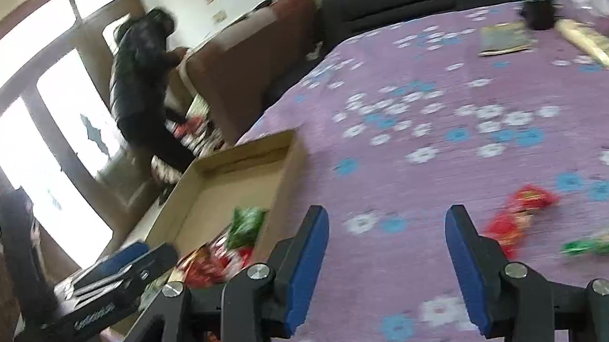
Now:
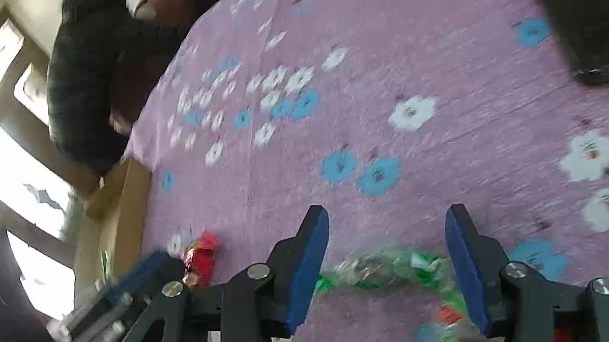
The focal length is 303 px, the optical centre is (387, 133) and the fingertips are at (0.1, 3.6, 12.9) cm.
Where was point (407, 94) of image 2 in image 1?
out of view
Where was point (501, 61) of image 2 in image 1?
out of view
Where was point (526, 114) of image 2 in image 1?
out of view
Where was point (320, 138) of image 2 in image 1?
[551, 162]
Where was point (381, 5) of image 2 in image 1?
[576, 82]
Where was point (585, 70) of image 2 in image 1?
out of view
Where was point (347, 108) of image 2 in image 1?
[570, 146]
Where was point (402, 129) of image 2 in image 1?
out of view
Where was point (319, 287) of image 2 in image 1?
[572, 250]
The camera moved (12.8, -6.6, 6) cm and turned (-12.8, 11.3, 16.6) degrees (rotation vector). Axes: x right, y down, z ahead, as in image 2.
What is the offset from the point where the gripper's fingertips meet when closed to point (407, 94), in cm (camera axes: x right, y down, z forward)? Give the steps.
Match in image 1: out of view, so can't triangulate
Estimated depth ≈ 17.6 cm
Right of the camera = (x − centre x) × depth / focal length = (407 − 387) × 17.6 / 303 = 1.2 cm
Down from the camera = (y − centre y) × depth / focal length = (94 − 133) × 17.6 / 303 = -2.3 cm
From the fingertips = (right, down, depth) − fingertips = (1.2, -2.3, 17.6) − (0.1, 3.6, 12.9) = (1.1, -5.9, 4.7) cm
If I closed now, would that point be between the fingertips? no
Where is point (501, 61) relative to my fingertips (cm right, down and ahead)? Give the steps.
Match in image 1: out of view, so can't triangulate
Estimated depth ≈ 15.8 cm
Right of the camera ≈ 6.4 cm
Down from the camera ≈ -4.0 cm
From the fingertips = (right, down, depth) − fingertips = (6.4, -4.0, 15.8) − (0.1, 3.6, 12.9) = (6.3, -7.6, 2.9) cm
If I closed now, would that point be between the fingertips? no
